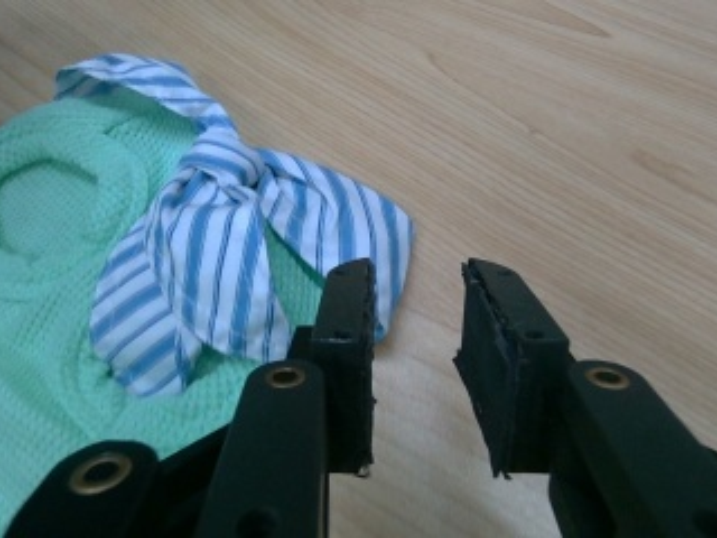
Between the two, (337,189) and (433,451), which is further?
(337,189)

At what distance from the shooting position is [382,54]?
20.4 cm

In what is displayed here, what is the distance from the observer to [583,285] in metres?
0.15

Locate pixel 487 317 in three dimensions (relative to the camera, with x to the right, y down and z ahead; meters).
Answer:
(0.022, 0.008, 0.081)

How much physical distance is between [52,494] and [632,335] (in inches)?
5.60

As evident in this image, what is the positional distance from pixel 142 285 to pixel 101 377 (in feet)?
0.10

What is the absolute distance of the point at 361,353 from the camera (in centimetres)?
7.2

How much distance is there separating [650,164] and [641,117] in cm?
2.2

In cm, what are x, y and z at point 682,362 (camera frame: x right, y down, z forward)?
(9.2, 2.6, 13.4)

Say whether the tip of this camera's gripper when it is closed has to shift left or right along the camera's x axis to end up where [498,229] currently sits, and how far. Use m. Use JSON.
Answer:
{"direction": "right", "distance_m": 0.033}

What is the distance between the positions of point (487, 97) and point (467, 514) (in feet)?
0.48

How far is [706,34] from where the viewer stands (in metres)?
0.19

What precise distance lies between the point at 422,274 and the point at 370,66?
0.10m

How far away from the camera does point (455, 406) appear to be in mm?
136

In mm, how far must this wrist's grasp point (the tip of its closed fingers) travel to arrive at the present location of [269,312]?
44

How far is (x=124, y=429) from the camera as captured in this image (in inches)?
5.37

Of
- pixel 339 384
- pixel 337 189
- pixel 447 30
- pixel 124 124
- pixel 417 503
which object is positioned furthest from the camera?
pixel 447 30

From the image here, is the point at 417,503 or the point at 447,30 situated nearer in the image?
the point at 417,503

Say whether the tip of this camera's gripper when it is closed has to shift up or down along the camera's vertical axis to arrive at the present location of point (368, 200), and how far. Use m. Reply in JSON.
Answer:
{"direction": "up", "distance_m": 0.028}

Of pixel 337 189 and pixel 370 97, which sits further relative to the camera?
pixel 370 97

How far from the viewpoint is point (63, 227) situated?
6.84 inches

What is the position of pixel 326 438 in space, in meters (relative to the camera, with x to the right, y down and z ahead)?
(-0.004, 0.021, 0.061)

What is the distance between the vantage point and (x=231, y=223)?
0.14 m

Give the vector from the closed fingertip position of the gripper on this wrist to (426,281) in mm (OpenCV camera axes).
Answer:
(8, -3, 42)

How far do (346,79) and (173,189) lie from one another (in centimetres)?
8.9

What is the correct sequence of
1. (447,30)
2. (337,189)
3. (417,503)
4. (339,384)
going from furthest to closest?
(447,30)
(337,189)
(417,503)
(339,384)

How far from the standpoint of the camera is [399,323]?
149 mm
